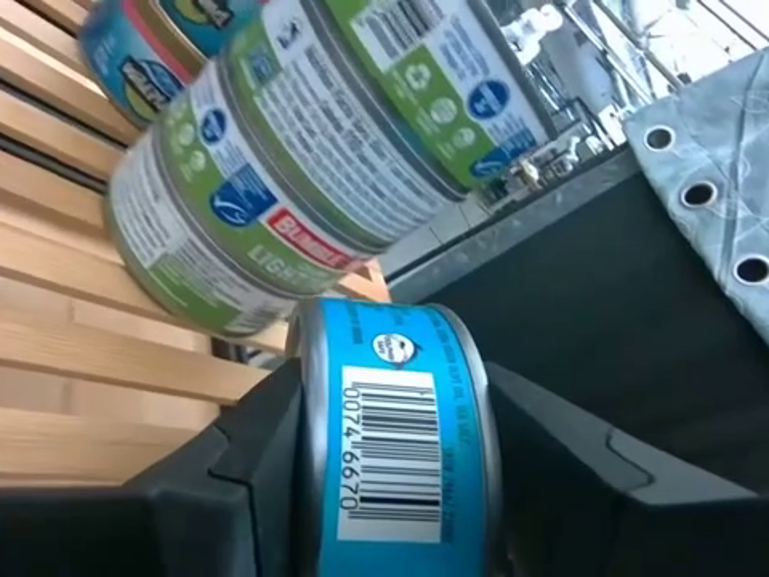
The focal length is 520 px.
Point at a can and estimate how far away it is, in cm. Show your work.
Location: (398, 494)
Endpoints: (303, 439), (495, 435)
Size in the image = √((495 − 303)² + (439 − 435)²) = 192 px
Actual size ≈ 3.2 cm
Distance from the camera = focal length × actual size ÷ size in the image = 520 × 3.2 ÷ 192 = 8.7 cm
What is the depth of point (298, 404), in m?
0.086
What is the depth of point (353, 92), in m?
0.129
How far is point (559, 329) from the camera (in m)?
1.053
